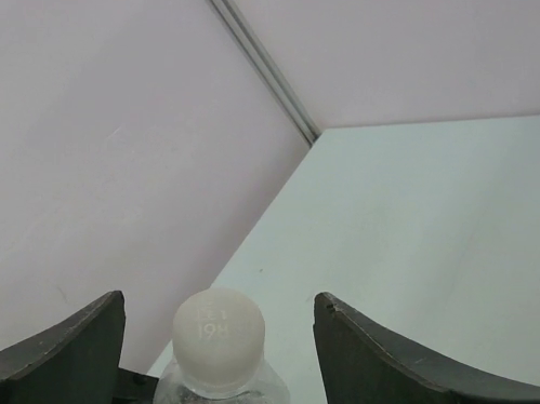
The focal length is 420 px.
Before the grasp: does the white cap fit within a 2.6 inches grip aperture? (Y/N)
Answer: Y
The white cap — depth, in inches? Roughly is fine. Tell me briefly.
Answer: Estimated at 6 inches.
